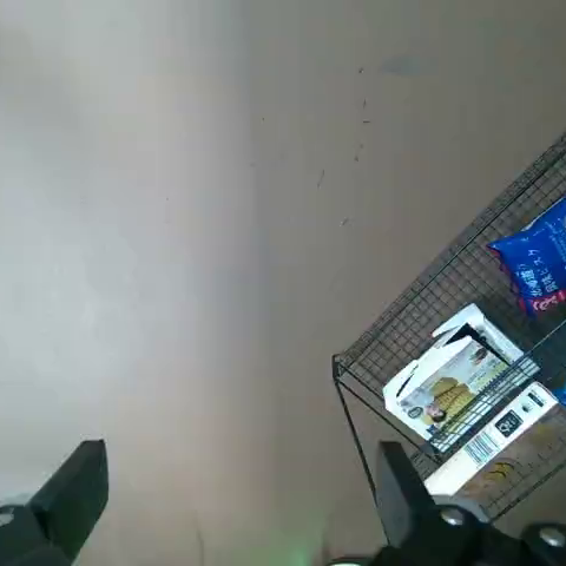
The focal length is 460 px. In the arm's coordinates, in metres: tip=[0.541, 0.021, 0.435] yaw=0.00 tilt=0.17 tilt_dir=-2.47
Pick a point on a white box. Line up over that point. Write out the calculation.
White box: at (458, 382)
Going straight down, the gripper lands at: (311, 253)
Offset right in the image: about 0.172 m
Offset up in the image: about -0.139 m
Image right, in the arm's axes = (cos(yaw), sin(yaw)) = (cos(0.00), sin(0.00)) = (1.000, 0.000)
Image up, in the arm's axes = (-sin(yaw), cos(yaw)) = (0.000, 1.000)
Move = offset right * image right + offset up * image up = 0.172 * (1.000, 0.000) + (-0.139) * (0.000, 1.000) = (0.172, -0.139) m
Goal = tip + move = (0.541, 0.021) + (0.172, -0.139) = (0.713, -0.118) m
Distance to move = sqrt(0.172^2 + (-0.139)^2) = 0.221 m
Lined up before the move (within 0.02 m)? 0.221 >= 0.02, so no
